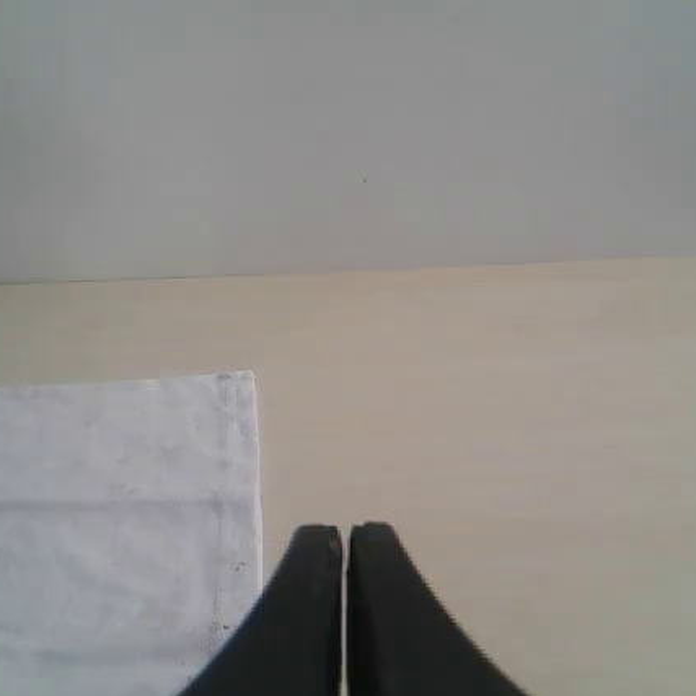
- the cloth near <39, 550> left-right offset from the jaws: Left: 5.7 inches
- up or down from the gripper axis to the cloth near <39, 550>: Down
